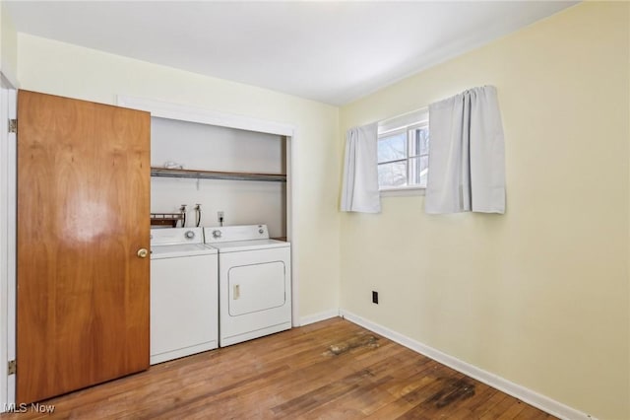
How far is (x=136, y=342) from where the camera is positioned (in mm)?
2312

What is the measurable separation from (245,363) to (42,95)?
7.88 ft

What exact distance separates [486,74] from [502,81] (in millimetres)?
141

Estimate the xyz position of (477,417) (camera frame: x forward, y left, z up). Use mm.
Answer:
(1825, -978, -1244)

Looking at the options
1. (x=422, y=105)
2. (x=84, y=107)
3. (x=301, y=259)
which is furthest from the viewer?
(x=301, y=259)

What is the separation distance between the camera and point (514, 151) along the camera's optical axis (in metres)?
2.03

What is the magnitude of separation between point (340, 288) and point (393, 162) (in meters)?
1.61

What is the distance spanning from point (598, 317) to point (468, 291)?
0.75m

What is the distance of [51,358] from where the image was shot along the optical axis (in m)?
2.01

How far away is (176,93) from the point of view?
8.61 feet

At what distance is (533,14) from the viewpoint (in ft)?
6.07

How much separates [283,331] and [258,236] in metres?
1.06

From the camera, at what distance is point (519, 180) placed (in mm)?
2012

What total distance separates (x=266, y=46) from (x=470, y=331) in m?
2.63

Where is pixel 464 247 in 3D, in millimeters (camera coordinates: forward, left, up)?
(2344, -1150, -292)

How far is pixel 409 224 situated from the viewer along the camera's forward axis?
2779mm

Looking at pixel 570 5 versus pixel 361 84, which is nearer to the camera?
pixel 570 5

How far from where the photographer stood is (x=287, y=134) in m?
3.23

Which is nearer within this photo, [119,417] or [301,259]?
[119,417]

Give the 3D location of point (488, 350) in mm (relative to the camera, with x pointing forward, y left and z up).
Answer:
(2188, -1251, -1010)

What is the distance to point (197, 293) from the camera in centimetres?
263

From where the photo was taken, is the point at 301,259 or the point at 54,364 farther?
the point at 301,259

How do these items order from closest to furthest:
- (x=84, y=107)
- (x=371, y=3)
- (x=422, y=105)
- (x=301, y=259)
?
(x=371, y=3), (x=84, y=107), (x=422, y=105), (x=301, y=259)
